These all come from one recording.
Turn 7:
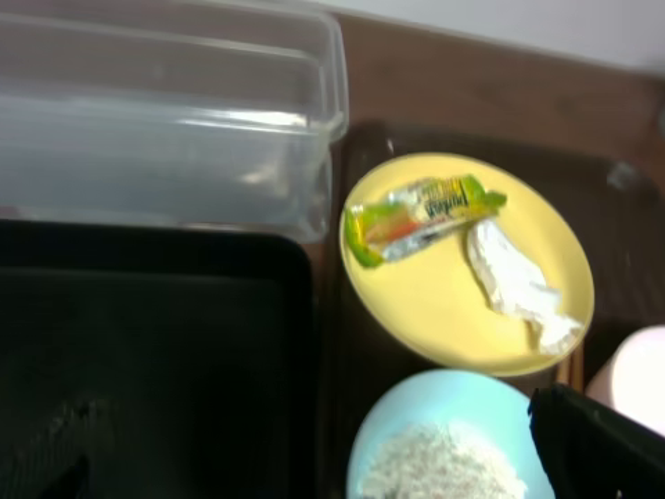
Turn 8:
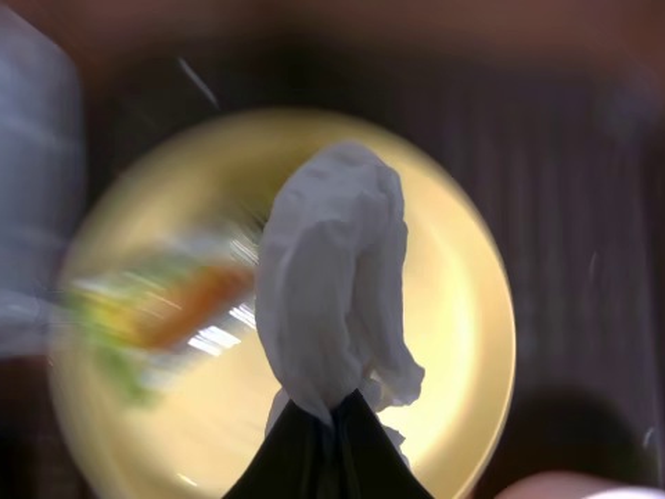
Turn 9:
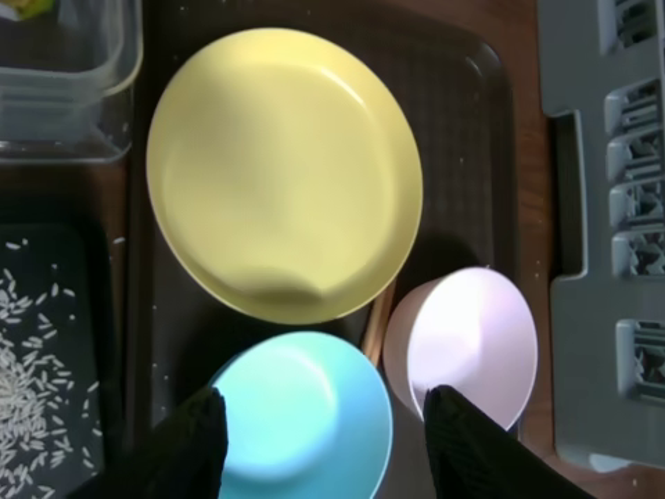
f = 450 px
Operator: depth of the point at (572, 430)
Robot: 39.5 cm.
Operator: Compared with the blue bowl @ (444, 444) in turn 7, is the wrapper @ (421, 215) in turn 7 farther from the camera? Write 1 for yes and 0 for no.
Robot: 1
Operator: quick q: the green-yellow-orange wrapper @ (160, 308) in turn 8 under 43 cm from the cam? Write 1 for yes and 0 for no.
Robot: 1
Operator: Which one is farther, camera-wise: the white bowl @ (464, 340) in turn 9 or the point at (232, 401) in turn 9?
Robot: The white bowl @ (464, 340) in turn 9 is the farther one.
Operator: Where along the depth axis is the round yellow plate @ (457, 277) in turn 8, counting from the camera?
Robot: Close to 19.4 cm.
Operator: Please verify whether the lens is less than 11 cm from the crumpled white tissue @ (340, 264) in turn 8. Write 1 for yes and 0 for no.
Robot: 1
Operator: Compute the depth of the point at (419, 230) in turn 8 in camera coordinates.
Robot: Looks like 19.0 cm.
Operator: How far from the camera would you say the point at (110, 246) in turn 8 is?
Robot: 16.6 cm, roughly.
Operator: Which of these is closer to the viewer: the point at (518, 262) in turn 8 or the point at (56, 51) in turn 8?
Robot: That would be the point at (56, 51) in turn 8.
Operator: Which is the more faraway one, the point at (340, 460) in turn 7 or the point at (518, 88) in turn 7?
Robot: It would be the point at (518, 88) in turn 7.
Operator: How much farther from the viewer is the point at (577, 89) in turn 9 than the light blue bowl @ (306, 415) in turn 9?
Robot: I'd say 10.8 cm.
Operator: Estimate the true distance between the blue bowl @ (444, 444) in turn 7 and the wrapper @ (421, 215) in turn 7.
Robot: Looks like 15.9 cm.
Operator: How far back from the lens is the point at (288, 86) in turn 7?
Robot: The point at (288, 86) in turn 7 sits about 36.0 cm away.
